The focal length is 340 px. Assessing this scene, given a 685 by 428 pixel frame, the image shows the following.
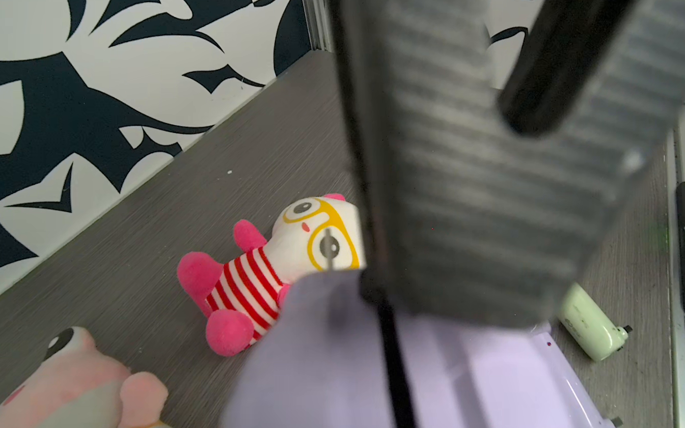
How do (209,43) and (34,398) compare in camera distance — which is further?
(209,43)

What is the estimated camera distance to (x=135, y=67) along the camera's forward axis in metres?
0.546

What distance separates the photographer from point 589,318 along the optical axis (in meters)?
0.309

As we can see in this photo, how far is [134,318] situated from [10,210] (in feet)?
0.700

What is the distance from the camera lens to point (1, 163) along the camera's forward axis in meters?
0.453

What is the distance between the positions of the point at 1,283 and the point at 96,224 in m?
0.114

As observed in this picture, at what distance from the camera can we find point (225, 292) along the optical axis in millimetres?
351

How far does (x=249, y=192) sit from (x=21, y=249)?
286mm

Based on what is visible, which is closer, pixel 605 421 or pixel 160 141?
pixel 605 421

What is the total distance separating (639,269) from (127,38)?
2.417ft

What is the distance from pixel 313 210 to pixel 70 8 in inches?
15.64

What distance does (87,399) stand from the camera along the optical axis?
0.280m

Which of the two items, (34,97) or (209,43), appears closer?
(34,97)

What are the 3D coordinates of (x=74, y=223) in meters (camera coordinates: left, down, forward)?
(0.375, 0.012, 0.532)

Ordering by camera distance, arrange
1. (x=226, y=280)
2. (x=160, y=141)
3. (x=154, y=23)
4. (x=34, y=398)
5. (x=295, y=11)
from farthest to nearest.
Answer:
(x=295, y=11) → (x=160, y=141) → (x=154, y=23) → (x=226, y=280) → (x=34, y=398)

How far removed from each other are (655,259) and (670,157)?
0.209 meters

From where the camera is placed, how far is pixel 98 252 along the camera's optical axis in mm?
493

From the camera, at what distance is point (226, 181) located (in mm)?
553

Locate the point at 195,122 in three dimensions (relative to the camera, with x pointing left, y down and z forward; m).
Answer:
(0.260, -0.155, 0.650)

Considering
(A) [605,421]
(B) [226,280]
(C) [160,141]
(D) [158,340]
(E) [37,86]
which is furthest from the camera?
(C) [160,141]

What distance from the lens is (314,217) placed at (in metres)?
0.366

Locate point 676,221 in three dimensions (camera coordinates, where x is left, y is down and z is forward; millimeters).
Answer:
(-436, 9, 397)

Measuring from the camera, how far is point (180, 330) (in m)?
0.402
